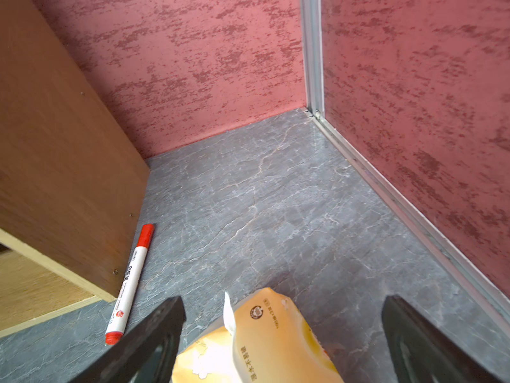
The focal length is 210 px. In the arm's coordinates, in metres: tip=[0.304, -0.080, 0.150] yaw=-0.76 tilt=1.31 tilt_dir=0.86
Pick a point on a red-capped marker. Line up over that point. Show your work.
Red-capped marker: pixel (116, 327)
Going straight down, the gripper lands at: (305, 367)
Gap right in the picture ~ -0.201 m
Gap up in the picture ~ 0.039 m
Picture right, in the arm's axes = (cos(yaw), sin(yaw)) = (cos(-0.76), sin(-0.76)) = (0.725, -0.689)
Picture up, in the arm's axes = (-sin(yaw), cos(yaw)) = (0.689, 0.725)
Move = gap right * picture right + gap up * picture up = -0.201 * (0.725, -0.689) + 0.039 * (0.689, 0.725) = (-0.119, 0.167) m
New position = tip + move = (0.304, -0.080) + (-0.119, 0.167) = (0.185, 0.087) m
Length of the move = sqrt((-0.119)**2 + 0.167**2) = 0.205 m
Lined up to begin with (within 0.02 m)? 0.205 >= 0.02, so no
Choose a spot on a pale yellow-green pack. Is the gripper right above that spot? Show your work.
Pale yellow-green pack: pixel (269, 349)
Going straight down, the gripper lands at: (305, 367)
Gap right in the picture ~ -0.027 m
Gap up in the picture ~ 0.011 m
Picture right, in the arm's axes = (cos(yaw), sin(yaw)) = (cos(-0.76), sin(-0.76)) = (0.725, -0.689)
Picture up, in the arm's axes = (-sin(yaw), cos(yaw)) = (0.689, 0.725)
Move = gap right * picture right + gap up * picture up = -0.027 * (0.725, -0.689) + 0.011 * (0.689, 0.725) = (-0.012, 0.027) m
New position = tip + move = (0.304, -0.080) + (-0.012, 0.027) = (0.292, -0.053) m
Length of the move = sqrt((-0.012)**2 + 0.027**2) = 0.030 m
Lined up (within 0.02 m)? 0.030 >= 0.02, so no
